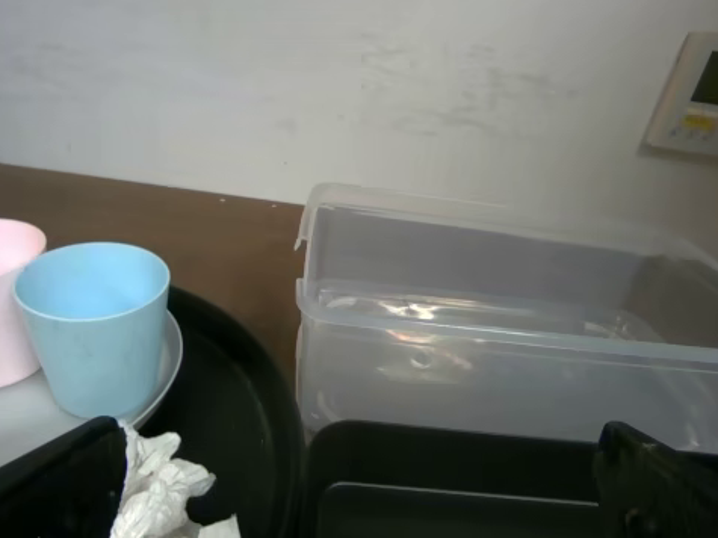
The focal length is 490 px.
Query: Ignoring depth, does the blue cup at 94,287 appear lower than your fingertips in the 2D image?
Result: no
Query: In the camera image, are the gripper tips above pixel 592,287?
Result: no
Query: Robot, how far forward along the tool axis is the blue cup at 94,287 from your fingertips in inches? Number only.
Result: 7.6
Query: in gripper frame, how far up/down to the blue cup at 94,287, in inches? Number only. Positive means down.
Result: 2.6
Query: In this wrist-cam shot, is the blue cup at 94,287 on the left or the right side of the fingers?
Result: left
